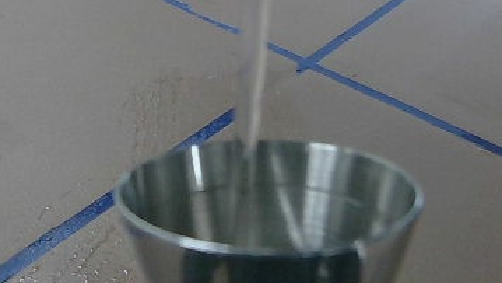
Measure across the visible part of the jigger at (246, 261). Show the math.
True size ≈ 4.0 cm
Edges: (139, 261), (399, 261)
Size in the image = 399 - 139 = 260 px
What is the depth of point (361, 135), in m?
0.46
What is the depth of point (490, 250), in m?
0.37
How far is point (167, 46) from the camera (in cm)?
54.4
